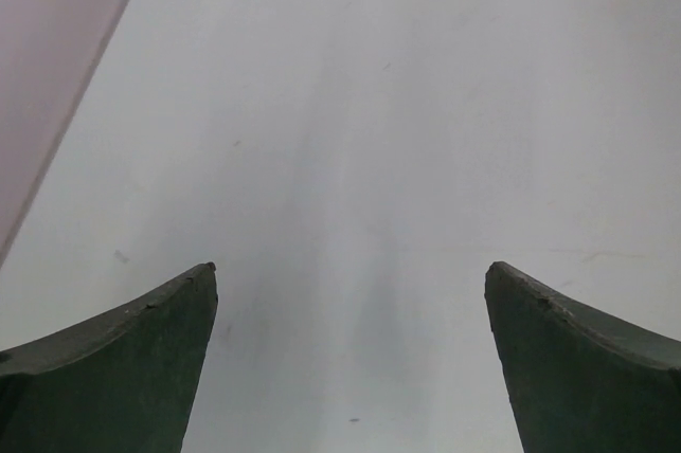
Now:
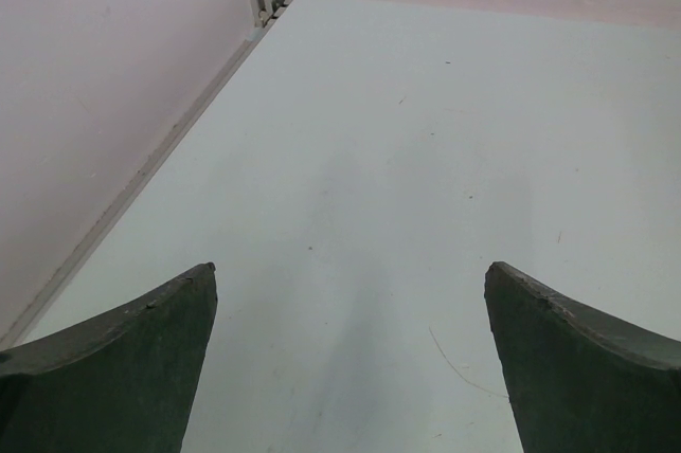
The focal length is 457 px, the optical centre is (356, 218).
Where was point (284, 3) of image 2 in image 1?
out of view
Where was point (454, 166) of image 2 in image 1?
[369, 38]
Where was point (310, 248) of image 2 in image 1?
[236, 144]
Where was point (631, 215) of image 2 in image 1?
[542, 61]
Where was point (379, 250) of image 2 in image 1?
[300, 136]
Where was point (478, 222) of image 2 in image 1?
[392, 93]
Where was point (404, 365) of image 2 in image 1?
[326, 237]
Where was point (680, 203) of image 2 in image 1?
[593, 40]
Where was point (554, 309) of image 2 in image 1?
on the gripper
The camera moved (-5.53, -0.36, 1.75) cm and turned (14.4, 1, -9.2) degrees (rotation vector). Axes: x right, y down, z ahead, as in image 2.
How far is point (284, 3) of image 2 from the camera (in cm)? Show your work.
In image 1: out of view, so can't triangulate
Depth by eye ≈ 55.9 cm
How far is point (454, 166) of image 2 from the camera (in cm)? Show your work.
In image 1: (369, 38)
Lens distortion: small
Corrected for the turn = (369, 38) rotated by (-14.4, -1, 9.2) degrees = (378, 164)
Disparity in x = 378 - 454 = -76 px
Pixels from centre = 378 - 356 = 22 px
Depth = (focal length × move right - pixels from centre × move ahead) / disparity = (457 × (-5.53) - 22 × 1.75) / (-76) = (-2527.21 - 38.5) / (-76) = -2565.71 / (-76) = 33.8 cm
